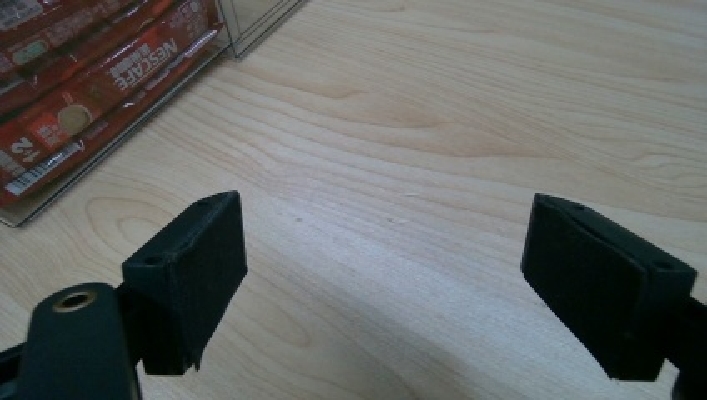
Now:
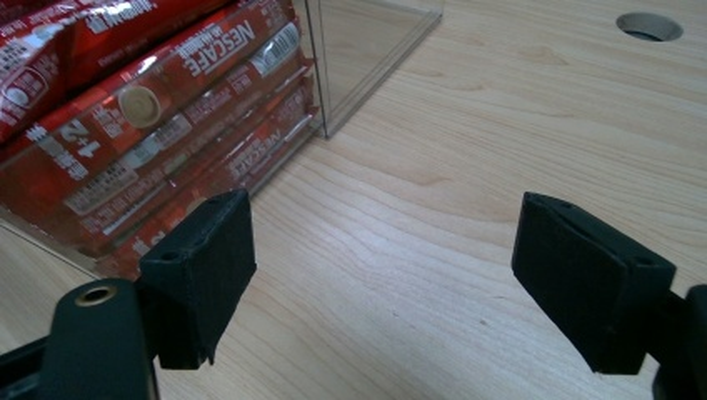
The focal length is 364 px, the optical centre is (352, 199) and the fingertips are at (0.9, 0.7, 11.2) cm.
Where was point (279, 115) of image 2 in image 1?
[171, 21]
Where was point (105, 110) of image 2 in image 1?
out of view
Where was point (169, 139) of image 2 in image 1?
[11, 17]
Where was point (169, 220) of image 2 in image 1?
[34, 126]
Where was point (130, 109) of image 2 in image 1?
out of view
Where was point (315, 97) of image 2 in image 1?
[218, 11]
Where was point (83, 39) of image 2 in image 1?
out of view
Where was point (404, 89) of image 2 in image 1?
[323, 12]
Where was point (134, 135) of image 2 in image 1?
out of view
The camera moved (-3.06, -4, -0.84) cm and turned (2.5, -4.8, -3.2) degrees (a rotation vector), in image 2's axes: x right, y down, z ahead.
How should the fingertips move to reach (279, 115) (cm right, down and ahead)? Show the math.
Match in image 1: (171, 21)
Lens distortion: small
Corrected for the turn = (171, 21) rotated by (-2.5, 4.8, 3.2) degrees = (220, 38)
Parallax in y = 38 - 115 = -77 px
Pixels from centre = 38 - 199 = -161 px
Depth = (focal length * move down - pixels from centre * move ahead) / parallax = (364 * (-4) - (-161) * (-0.84)) / (-77) = (-1456 - 135.24) / (-77) = -1591.24 / (-77) = 20.7 cm
Right of the camera = (x - centre x) * depth / focal length = (279 - 352) * 20.7 / 364 = -4.2 cm
Down from the camera = (y - centre y) * depth / focal length = (115 - 199) * 20.7 / 364 = -4.8 cm
Offset = (right, down, depth) - fingertips = (-4.2, -4.8, 20.7) - (0.9, 0.7, 11.2) = (-5.1, -5.5, 9.5) cm
Between the fingers? no
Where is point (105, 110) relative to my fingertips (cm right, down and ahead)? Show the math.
Match in image 1: out of view, so can't triangulate
Estimated depth: about 12.4 cm
Right of the camera = (x - centre x) * depth / focal length = (105 - 352) * 12.4 / 364 = -8.4 cm
Down from the camera = (y - centre y) * depth / focal length = (110 - 199) * 12.4 / 364 = -3.0 cm
Offset = (right, down, depth) - fingertips = (-8.4, -3.0, 12.4) - (0.9, 0.7, 11.2) = (-9.3, -3.7, 1.2) cm
Between the fingers? no
